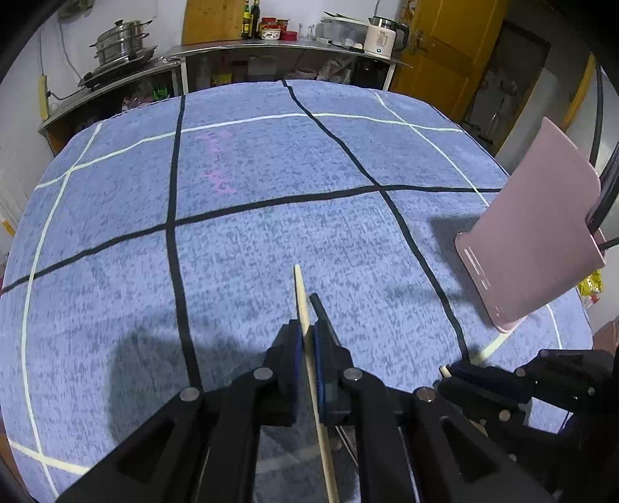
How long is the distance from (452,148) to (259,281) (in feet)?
1.16

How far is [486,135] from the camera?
2.44m

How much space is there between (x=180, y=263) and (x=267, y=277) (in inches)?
2.23

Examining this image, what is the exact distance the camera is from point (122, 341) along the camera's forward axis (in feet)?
0.34

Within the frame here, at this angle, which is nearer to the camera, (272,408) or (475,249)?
(272,408)

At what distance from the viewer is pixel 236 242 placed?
148 mm

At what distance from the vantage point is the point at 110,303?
11.2cm

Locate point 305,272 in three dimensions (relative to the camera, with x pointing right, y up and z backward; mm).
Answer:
(-1, -4, -144)

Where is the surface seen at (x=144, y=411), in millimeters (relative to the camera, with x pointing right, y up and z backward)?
(-86, -78, -88)

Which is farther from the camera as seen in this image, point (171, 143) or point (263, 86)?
point (263, 86)

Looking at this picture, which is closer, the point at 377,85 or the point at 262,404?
the point at 262,404

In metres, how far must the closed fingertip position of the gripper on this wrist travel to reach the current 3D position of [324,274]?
0.04

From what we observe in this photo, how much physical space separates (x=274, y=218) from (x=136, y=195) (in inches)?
4.91

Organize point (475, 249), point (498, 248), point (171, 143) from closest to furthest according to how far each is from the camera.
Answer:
point (498, 248) < point (475, 249) < point (171, 143)

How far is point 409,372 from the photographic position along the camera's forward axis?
4.73 inches

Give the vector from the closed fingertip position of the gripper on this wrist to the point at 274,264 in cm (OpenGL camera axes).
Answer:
(-1.9, 3.6, -1.4)

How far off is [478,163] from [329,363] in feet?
1.29

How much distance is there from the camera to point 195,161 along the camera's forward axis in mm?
187

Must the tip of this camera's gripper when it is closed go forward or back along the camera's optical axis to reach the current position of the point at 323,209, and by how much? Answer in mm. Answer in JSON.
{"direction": "forward", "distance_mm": 41}

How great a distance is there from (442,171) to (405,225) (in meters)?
0.14

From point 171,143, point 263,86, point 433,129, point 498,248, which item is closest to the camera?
point 498,248

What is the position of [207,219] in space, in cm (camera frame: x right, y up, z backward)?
(-6.8, 3.2, -15.4)

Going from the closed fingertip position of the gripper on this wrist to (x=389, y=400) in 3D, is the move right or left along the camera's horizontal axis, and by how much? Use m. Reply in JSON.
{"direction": "right", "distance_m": 0.027}

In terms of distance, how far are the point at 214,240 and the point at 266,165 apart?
0.09 m

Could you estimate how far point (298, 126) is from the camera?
0.24 m

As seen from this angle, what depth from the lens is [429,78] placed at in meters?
1.00

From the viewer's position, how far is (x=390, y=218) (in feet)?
0.58
